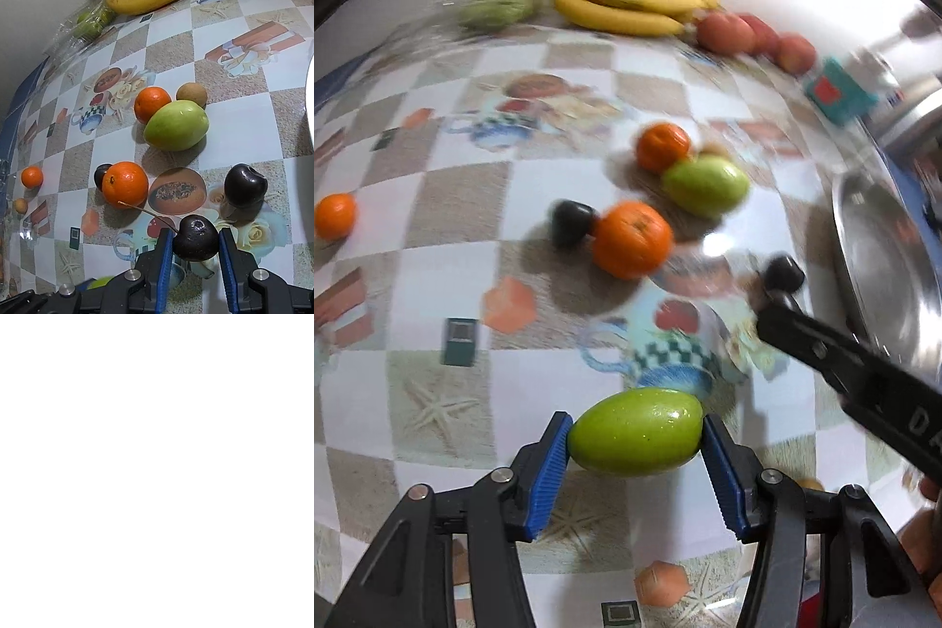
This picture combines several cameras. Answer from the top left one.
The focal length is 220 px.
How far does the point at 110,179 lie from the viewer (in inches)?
6.71

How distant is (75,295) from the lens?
6.5 centimetres

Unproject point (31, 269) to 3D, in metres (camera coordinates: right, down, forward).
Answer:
(-0.210, 0.169, 0.269)

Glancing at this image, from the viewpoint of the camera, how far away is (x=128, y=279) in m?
0.073

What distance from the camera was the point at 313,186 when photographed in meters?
0.119

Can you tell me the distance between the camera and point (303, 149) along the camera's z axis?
0.130 m

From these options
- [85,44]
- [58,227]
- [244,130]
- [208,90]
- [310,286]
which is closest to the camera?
[310,286]

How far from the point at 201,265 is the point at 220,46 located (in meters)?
0.213

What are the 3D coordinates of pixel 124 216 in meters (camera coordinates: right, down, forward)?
(-0.032, 0.055, 0.196)

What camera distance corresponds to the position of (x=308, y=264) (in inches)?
4.02

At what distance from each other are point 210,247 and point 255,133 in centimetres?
9.6

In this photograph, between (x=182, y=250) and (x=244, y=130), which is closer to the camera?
(x=182, y=250)

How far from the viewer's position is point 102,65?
1.046ft

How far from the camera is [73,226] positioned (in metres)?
0.232

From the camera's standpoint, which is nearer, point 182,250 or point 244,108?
point 182,250

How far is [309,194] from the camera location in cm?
11.8

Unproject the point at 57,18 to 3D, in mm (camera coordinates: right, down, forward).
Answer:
(-291, -384, 463)

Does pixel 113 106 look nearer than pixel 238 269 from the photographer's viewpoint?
No

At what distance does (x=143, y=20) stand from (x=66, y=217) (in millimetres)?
321

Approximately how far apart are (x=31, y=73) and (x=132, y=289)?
2.631 feet

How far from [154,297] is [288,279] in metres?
0.101

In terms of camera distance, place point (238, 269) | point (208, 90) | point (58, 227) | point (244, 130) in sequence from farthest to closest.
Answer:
point (58, 227) > point (208, 90) > point (244, 130) > point (238, 269)

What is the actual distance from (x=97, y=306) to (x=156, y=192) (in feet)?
0.417
